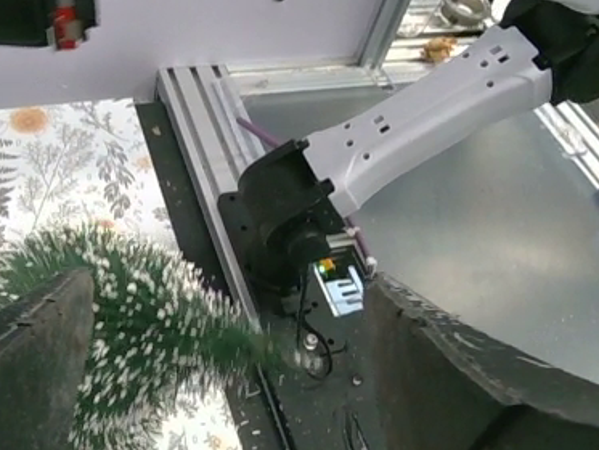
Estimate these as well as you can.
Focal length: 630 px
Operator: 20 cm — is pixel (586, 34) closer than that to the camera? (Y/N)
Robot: N.
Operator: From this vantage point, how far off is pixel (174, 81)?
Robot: Around 77.1 cm.
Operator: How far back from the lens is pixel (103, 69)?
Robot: Around 74.3 cm.
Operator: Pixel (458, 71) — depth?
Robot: Around 50.7 cm.
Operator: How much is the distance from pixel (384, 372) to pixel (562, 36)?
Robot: Around 44.0 cm.
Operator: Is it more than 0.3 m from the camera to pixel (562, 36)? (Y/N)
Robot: Y.
